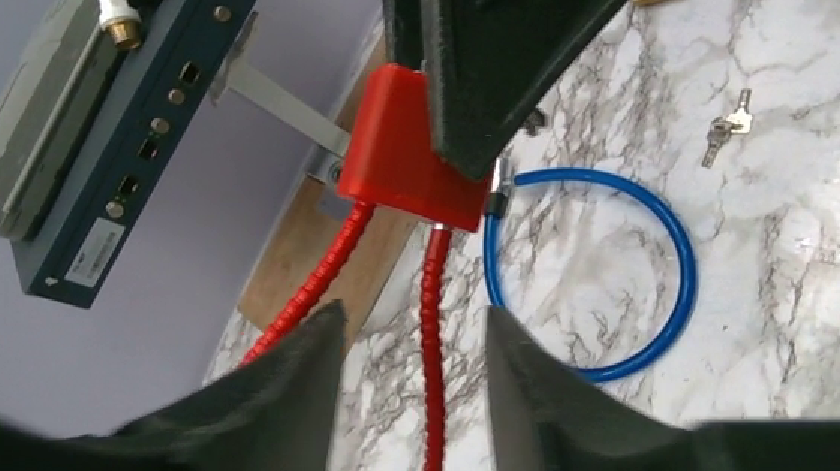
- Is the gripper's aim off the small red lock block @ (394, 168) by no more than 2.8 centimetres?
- no
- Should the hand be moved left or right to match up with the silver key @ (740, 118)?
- Should be right.
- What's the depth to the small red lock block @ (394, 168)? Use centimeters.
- 12.7 centimetres, roughly.
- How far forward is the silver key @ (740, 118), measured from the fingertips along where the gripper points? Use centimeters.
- It's 30.8 centimetres.
